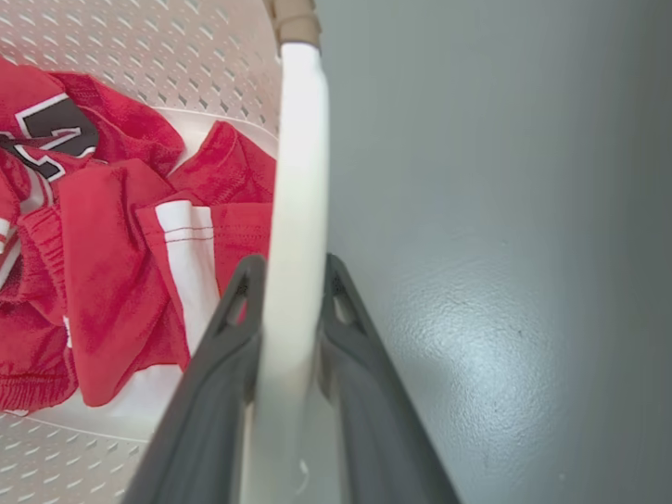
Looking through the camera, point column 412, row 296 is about 270 millimetres away.
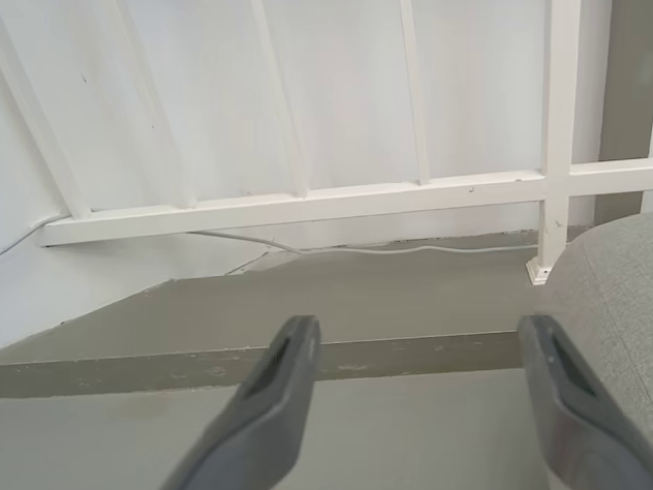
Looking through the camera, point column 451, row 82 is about 935 millimetres away.
